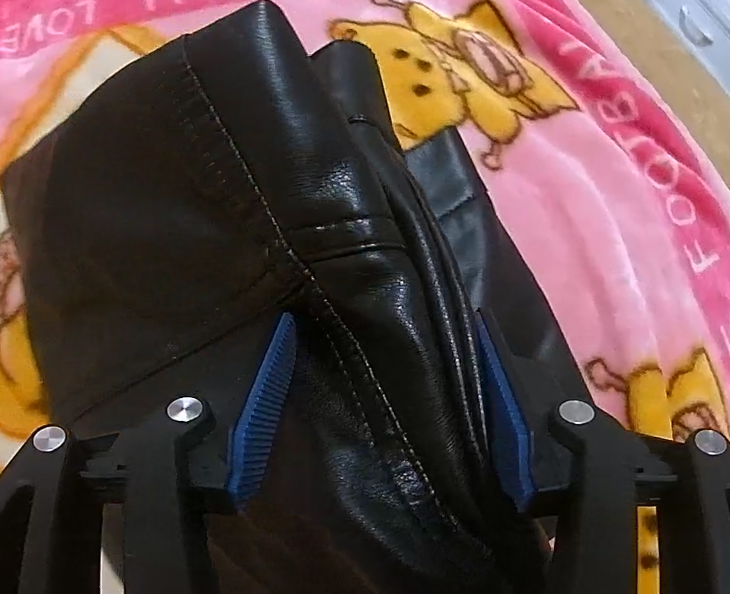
The estimated depth of the spot at (388,55) from the camera is 37 centimeters.
The spot at (693,229) is farther from the camera than the spot at (322,472) by 24 centimeters.
Of the spot at (360,380) and the spot at (447,19), the camera is farther from the spot at (447,19).
Along the camera's viewing axis, the spot at (320,384) is 11 centimeters out.
Looking through the camera, the spot at (283,368) is about 10 centimeters away.
Taking depth into account, the spot at (320,384) and the spot at (693,229) are 39 centimeters apart.
The spot at (447,19) and the spot at (360,380) are 42 centimeters apart.
